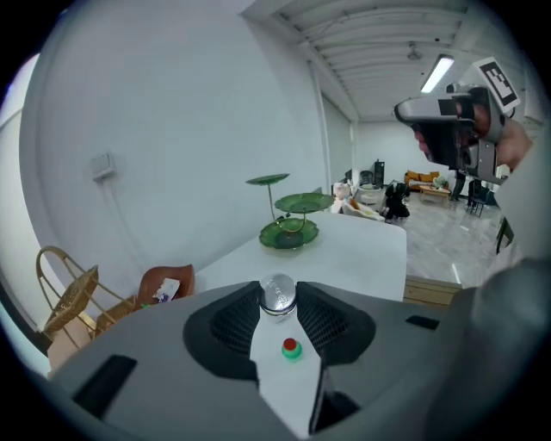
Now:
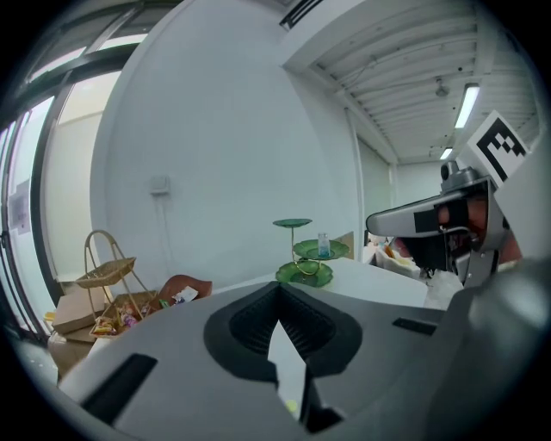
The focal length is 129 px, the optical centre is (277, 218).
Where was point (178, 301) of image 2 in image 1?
[161, 299]
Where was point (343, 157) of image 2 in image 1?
[308, 111]
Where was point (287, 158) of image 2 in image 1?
[250, 112]
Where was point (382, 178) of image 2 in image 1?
[344, 135]
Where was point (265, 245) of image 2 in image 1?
[239, 211]
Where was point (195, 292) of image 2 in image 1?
[177, 282]
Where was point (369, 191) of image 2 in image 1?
[332, 148]
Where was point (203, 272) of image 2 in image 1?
[178, 257]
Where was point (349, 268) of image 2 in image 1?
[329, 220]
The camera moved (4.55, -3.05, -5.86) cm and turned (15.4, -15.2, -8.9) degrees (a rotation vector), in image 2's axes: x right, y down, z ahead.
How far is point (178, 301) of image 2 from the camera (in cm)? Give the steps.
Same point in image 1: (161, 299)
Lens distortion: too large to triangulate
Estimated depth ≈ 35.9 cm
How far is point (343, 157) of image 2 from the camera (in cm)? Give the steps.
Same point in image 1: (308, 111)
Lens distortion: too large to triangulate
Estimated depth ≈ 132.7 cm
